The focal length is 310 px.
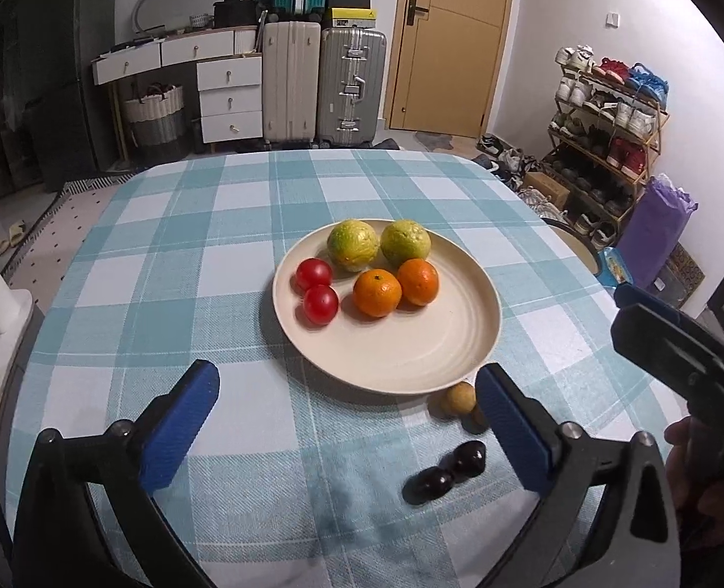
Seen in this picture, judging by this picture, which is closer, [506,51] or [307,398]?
[307,398]

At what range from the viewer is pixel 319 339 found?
0.784 feet

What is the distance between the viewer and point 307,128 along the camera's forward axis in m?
1.498

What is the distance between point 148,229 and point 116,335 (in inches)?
6.49

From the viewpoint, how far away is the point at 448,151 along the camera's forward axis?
1.883 meters

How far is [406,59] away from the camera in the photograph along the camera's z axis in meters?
1.680

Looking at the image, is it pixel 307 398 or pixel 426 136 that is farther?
pixel 426 136

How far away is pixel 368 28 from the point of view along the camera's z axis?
1222mm

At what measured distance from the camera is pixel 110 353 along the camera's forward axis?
0.645 ft

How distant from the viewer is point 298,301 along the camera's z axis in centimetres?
26.0

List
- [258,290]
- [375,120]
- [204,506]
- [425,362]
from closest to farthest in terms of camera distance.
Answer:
[204,506] < [425,362] < [258,290] < [375,120]

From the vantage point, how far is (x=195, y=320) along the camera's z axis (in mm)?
238

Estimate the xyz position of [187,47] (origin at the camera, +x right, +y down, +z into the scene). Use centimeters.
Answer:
(-84.6, -119.8, 95.8)

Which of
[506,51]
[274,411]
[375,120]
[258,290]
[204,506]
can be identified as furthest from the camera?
[506,51]

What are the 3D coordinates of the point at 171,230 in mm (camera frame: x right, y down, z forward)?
(-230, -75, 317)

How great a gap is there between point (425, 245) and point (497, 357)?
0.400 ft

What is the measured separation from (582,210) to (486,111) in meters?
1.301

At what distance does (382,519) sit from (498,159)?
223.3cm

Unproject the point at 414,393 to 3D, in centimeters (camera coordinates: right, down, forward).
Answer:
(3.4, 6.4, 19.0)

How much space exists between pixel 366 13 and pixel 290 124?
79.3cm

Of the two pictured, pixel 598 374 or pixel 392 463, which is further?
pixel 598 374

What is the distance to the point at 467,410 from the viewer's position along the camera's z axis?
196 mm

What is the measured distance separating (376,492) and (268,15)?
1.784 metres
